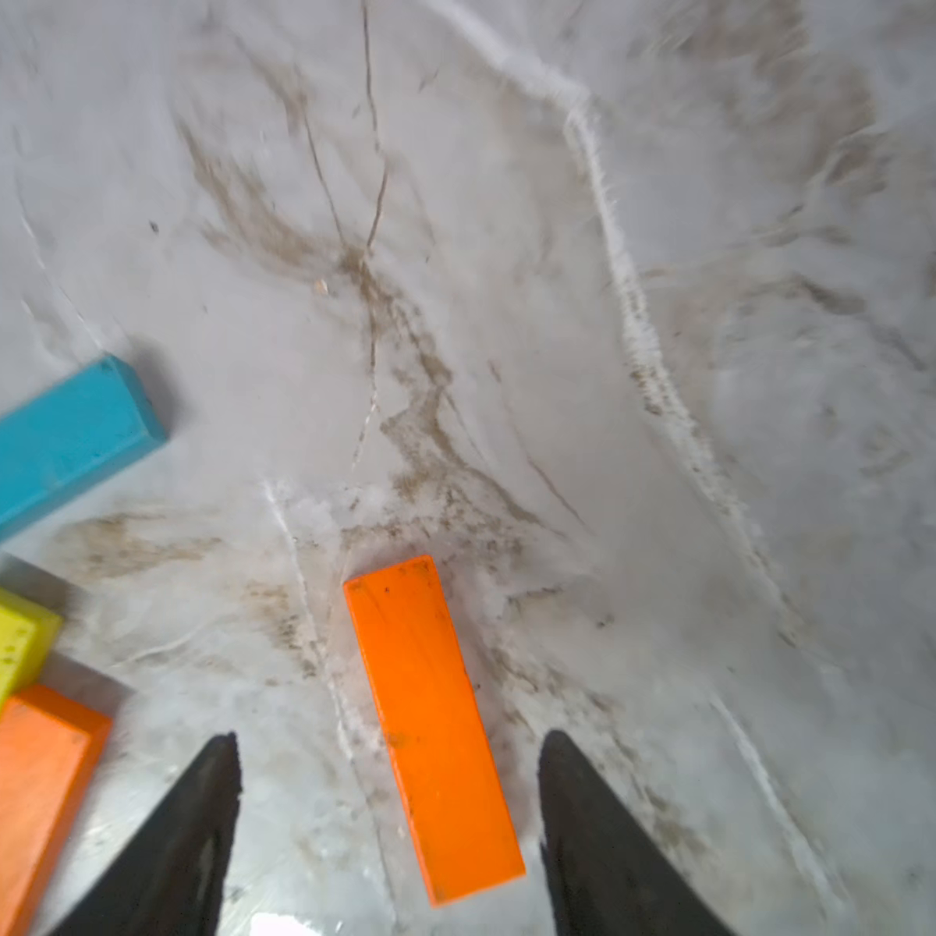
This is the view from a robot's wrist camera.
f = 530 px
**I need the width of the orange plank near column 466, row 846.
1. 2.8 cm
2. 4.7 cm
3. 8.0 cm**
1

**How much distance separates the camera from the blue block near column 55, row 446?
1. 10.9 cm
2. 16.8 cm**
2

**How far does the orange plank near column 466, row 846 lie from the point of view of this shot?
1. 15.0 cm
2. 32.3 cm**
1

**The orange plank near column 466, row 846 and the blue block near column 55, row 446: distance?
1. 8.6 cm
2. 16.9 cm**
2

